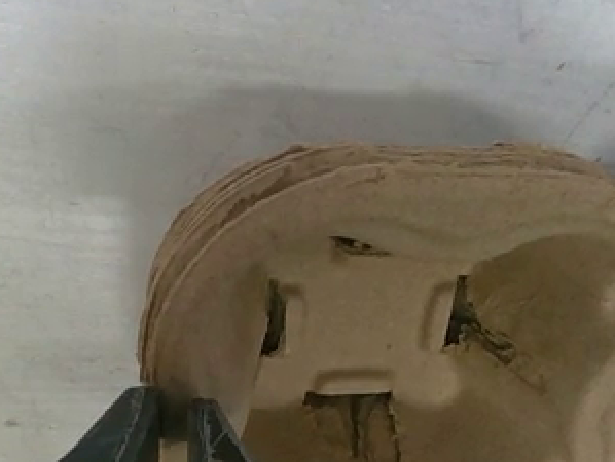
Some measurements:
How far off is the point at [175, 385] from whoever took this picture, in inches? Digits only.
5.9
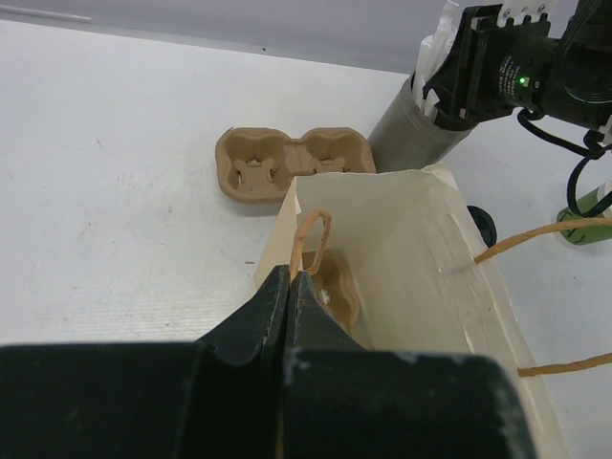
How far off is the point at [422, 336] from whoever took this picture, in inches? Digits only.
13.7
